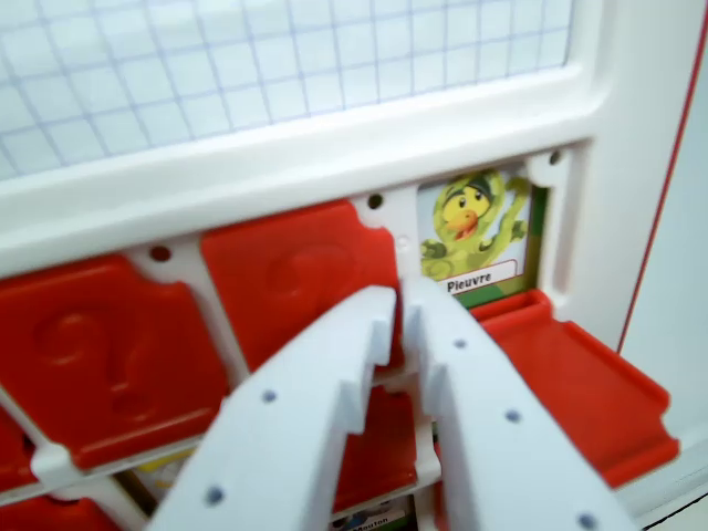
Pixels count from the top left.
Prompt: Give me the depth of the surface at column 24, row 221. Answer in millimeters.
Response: 46mm

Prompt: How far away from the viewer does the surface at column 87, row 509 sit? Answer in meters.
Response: 0.068m

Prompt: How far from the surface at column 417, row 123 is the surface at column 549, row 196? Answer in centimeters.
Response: 3.2cm

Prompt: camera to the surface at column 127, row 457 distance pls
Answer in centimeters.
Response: 6.4cm

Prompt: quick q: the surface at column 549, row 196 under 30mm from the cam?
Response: no

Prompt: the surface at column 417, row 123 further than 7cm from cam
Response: no

